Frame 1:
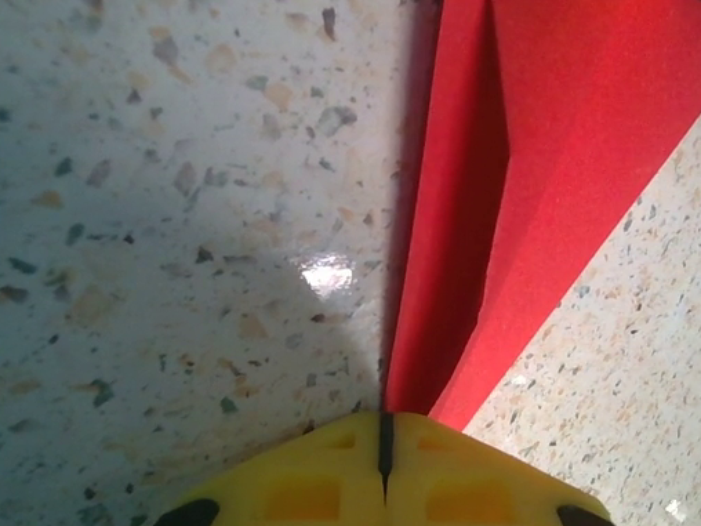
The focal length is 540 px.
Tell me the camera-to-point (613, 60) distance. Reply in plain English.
Estimated at 95 mm.
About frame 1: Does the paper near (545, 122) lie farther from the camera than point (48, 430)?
Yes
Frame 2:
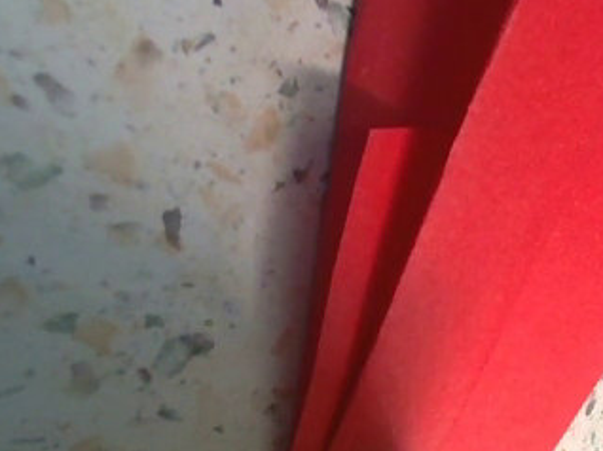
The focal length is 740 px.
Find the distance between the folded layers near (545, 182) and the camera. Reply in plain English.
The depth is 92 mm.
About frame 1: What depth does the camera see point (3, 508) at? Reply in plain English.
Depth: 65 mm.
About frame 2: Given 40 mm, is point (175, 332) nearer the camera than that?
No
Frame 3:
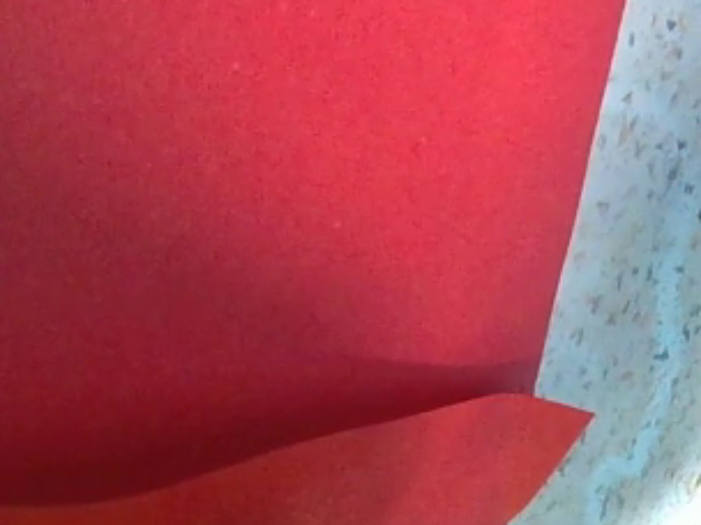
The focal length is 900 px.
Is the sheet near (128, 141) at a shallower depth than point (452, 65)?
Yes
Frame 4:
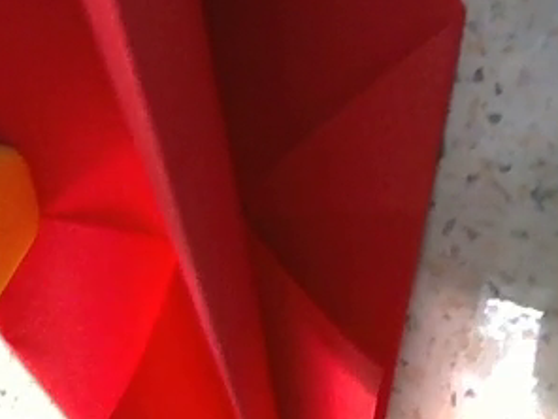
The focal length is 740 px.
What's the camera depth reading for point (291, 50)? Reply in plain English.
Its depth is about 103 mm.
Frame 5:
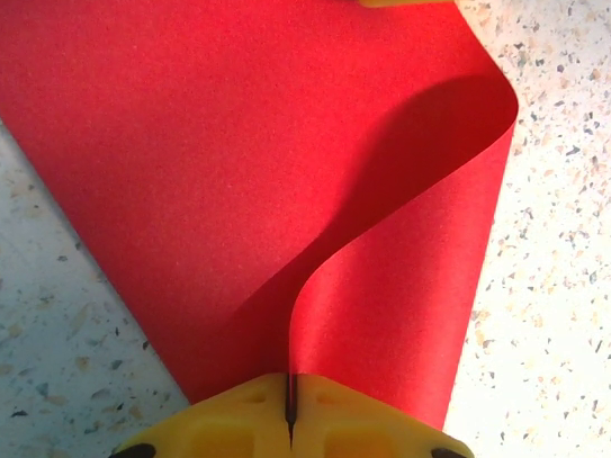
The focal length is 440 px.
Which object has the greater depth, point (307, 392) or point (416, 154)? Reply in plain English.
Point (416, 154) sits farther back.
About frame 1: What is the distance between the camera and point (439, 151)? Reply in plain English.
The camera is 80 mm from point (439, 151).
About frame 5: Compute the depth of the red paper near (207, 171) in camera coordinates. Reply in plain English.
Around 84 mm.
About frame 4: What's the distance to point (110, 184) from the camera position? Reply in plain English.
Roughly 125 mm.
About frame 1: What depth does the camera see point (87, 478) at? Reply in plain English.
70 mm, roughly.
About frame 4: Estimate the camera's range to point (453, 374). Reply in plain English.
The camera is 112 mm from point (453, 374).
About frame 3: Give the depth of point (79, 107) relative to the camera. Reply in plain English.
62 mm.
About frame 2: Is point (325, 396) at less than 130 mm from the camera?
Yes
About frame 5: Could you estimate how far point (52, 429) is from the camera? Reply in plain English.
Roughly 77 mm from the viewpoint.
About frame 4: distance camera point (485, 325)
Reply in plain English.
The depth is 106 mm.
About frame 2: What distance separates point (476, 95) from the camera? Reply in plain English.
Estimated at 79 mm.
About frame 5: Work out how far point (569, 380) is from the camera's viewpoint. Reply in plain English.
About 132 mm from the camera.
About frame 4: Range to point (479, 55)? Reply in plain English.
Looks like 96 mm.
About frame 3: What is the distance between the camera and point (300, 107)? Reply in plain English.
I'd estimate 76 mm.
